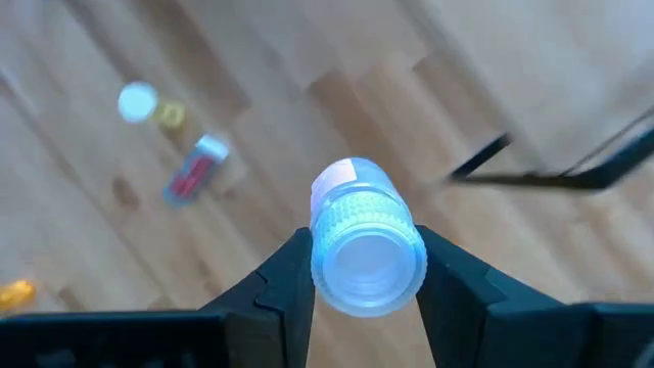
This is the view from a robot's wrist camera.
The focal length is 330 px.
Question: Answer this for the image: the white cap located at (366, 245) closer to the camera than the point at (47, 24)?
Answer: Yes.

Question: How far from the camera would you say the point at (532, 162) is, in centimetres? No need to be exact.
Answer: 31 centimetres.

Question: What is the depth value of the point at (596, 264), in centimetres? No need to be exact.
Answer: 32 centimetres.

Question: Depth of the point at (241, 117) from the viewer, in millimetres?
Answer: 311 millimetres.

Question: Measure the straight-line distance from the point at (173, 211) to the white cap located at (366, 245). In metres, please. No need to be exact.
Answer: 0.28 metres.

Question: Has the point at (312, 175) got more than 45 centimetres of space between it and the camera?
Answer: No.

